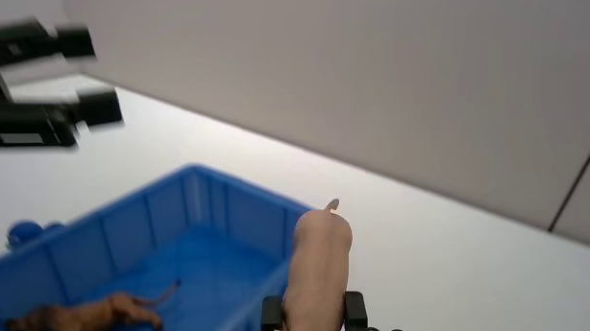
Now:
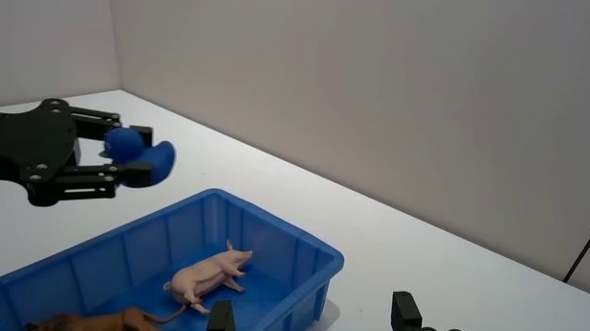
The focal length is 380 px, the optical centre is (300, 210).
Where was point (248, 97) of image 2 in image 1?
[219, 71]
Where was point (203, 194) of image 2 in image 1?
[182, 171]
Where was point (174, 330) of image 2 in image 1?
[166, 311]
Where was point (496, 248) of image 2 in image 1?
[481, 203]
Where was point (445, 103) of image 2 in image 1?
[422, 59]
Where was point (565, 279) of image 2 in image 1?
[550, 228]
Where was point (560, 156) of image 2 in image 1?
[540, 105]
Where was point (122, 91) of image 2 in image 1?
[84, 75]
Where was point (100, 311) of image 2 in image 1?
[86, 300]
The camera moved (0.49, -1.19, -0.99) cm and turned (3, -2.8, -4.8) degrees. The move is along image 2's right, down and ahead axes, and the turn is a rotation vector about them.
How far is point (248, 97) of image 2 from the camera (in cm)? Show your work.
Same point in image 1: (219, 71)
Lens distortion: small
Corrected for the turn = (219, 71) rotated by (-3, 2.8, 4.8) degrees = (250, 89)
Shift in y = 89 - 97 = -8 px, too small to triangulate
Estimated depth ≈ 66.4 cm
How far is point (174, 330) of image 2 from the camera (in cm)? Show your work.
Same point in image 1: (166, 311)
Lens distortion: small
Corrected for the turn = (166, 311) rotated by (-3, 2.8, 4.8) degrees = (176, 320)
Shift in y = 320 - 330 = -10 px
Pixels from centre = 320 - 210 = 110 px
Depth = (focal length * move down - pixels from centre * move ahead) / shift = (380 * (-1.19) - 110 * (-0.99)) / (-10) = (-452.2 - (-108.9)) / (-10) = -343.3 / (-10) = 34.3 cm
